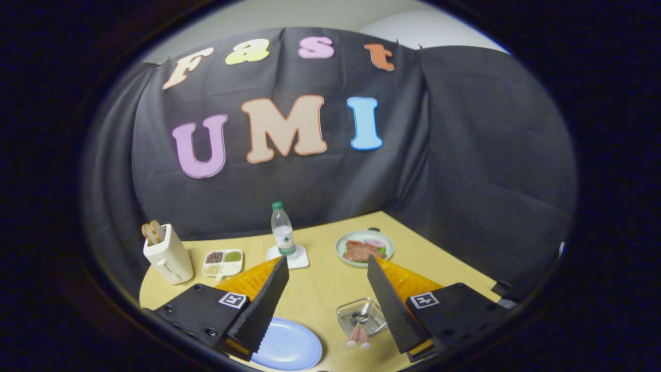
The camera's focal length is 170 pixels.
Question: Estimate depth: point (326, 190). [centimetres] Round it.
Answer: 78 centimetres

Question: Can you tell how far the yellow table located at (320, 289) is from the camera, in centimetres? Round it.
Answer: 39 centimetres

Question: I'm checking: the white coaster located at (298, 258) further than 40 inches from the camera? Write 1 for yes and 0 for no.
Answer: 0

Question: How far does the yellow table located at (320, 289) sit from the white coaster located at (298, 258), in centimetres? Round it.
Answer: 16 centimetres

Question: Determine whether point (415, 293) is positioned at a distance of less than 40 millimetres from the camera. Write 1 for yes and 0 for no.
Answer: 0

